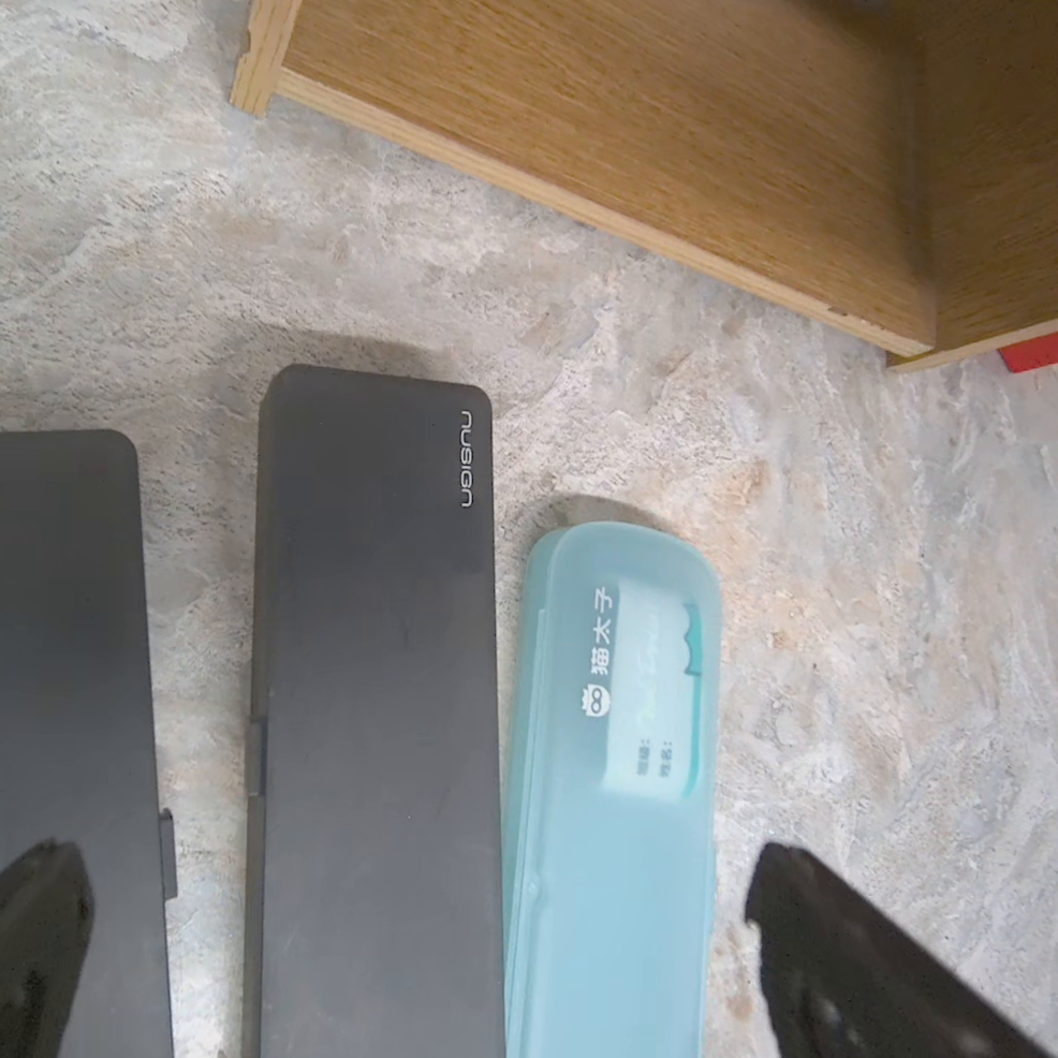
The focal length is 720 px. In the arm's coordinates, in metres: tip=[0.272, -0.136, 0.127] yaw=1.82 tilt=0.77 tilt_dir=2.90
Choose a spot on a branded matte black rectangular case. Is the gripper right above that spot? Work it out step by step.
Branded matte black rectangular case: pixel (376, 734)
Spot straight below the gripper: (265, 747)
Error right in the picture ≈ 0.029 m
Error up in the picture ≈ 0.001 m
Picture right, in the arm's axes = (cos(yaw), sin(yaw)) = (cos(1.82), sin(1.82)) = (-0.247, 0.969)
Picture up, in the arm's axes = (-sin(yaw), cos(yaw)) = (-0.969, -0.247)
Move = error right * picture right + error up * picture up = 0.029 * (-0.247, 0.969) + 0.001 * (-0.969, -0.247) = (-0.008, 0.028) m
New position = tip + move = (0.272, -0.136) + (-0.008, 0.028) = (0.264, -0.108) m
Distance to move = sqrt((-0.008)^2 + 0.028^2) = 0.029 m
Lined up (within 0.02 m)? 0.029 >= 0.02, so no
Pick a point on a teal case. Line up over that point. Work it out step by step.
Teal case: pixel (612, 765)
Spot straight below the gripper: (265, 747)
Error right in the picture ≈ 0.111 m
Error up in the picture ≈ -0.014 m
Picture right, in the arm's axes = (cos(yaw), sin(yaw)) = (cos(1.82), sin(1.82)) = (-0.247, 0.969)
Picture up, in the arm's axes = (-sin(yaw), cos(yaw)) = (-0.969, -0.247)
Move = error right * picture right + error up * picture up = 0.111 * (-0.247, 0.969) + (-0.014) * (-0.969, -0.247) = (-0.014, 0.111) m
New position = tip + move = (0.272, -0.136) + (-0.014, 0.111) = (0.258, -0.025) m
Distance to move = sqrt((-0.014)^2 + 0.111^2) = 0.112 m
Already lined up (within 0.02 m)? 0.112 >= 0.02, so no
